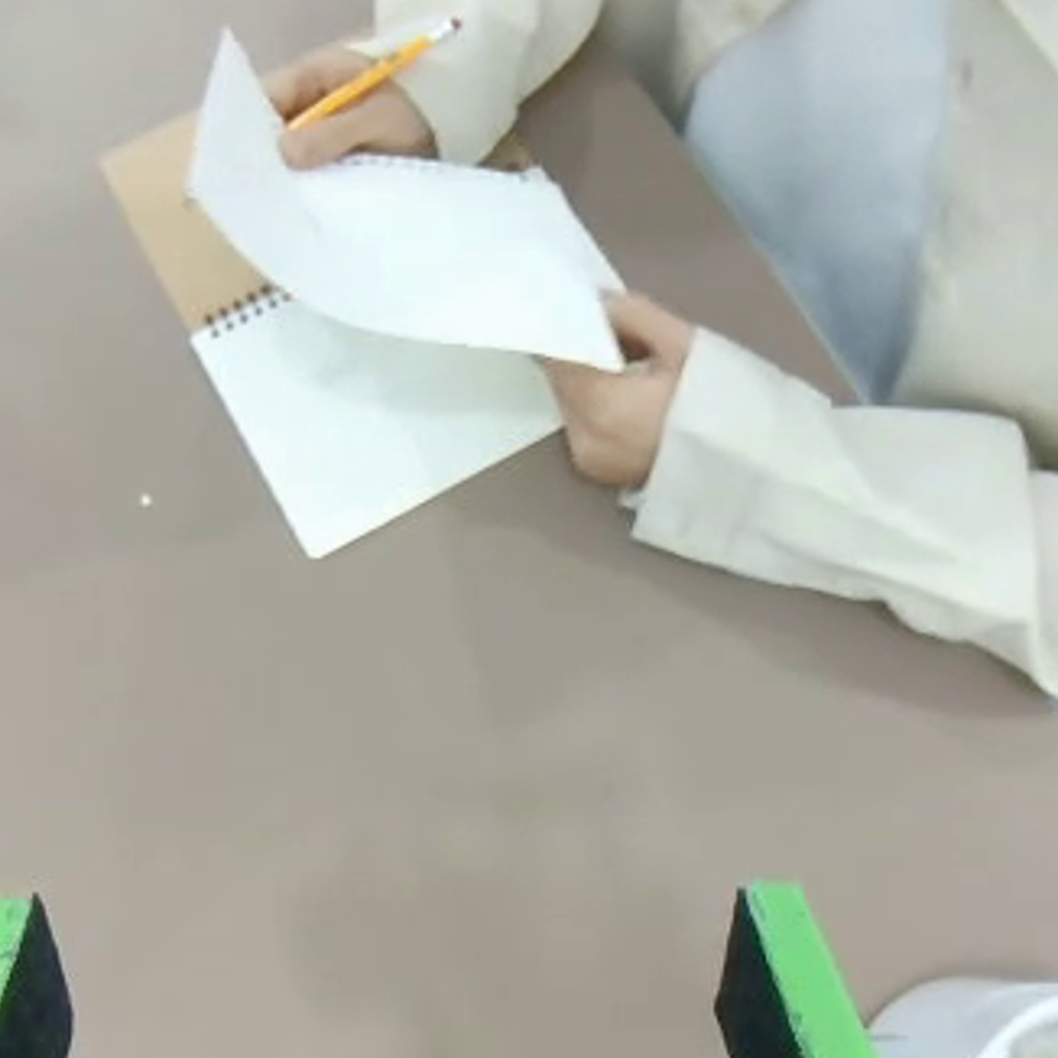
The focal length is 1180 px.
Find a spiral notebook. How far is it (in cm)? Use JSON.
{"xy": [368, 290], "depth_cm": 47.6}
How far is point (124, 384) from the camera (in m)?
0.581
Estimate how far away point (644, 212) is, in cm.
60.3
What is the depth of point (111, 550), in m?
0.561
